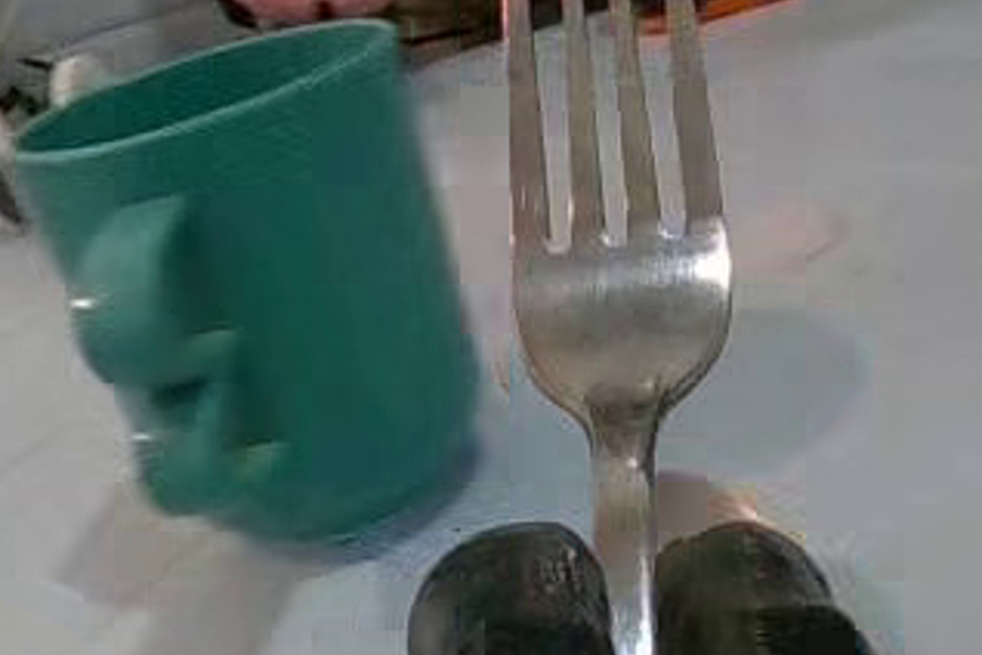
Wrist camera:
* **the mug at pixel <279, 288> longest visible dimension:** 10.9 cm
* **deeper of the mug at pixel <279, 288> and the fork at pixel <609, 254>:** The mug
